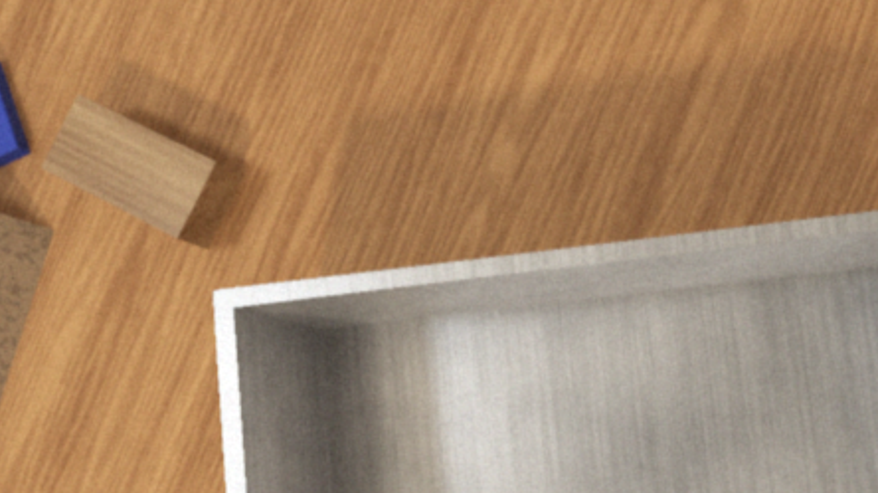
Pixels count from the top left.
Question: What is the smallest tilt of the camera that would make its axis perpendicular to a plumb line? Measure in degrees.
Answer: 75°

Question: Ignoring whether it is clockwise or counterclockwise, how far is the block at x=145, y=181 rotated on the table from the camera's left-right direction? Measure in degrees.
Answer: 27°

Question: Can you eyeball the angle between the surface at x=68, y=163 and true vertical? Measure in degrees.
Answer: 90°

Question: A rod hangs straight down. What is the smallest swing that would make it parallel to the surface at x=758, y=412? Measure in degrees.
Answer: 90°

